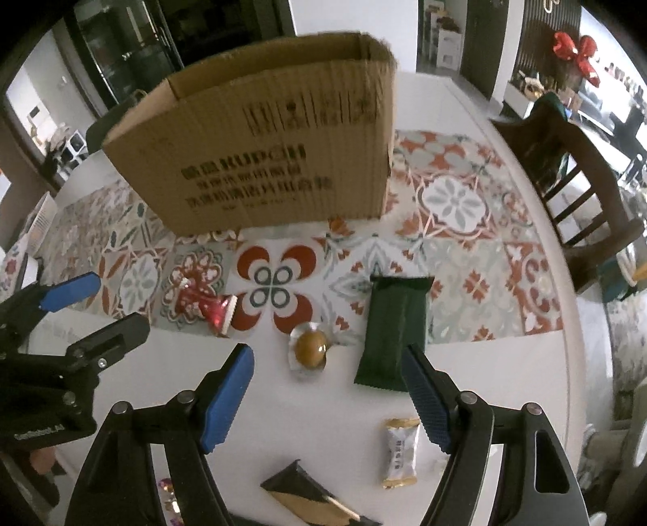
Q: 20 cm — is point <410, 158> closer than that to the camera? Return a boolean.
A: False
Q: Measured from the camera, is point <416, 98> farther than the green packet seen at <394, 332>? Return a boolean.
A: True
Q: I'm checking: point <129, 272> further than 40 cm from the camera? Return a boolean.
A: False
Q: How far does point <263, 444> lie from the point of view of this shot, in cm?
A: Somewhere near 15.8 cm.
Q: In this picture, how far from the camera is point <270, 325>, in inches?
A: The camera is 7.9 in from point <270, 325>.
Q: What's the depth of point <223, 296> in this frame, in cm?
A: That's 20.5 cm.
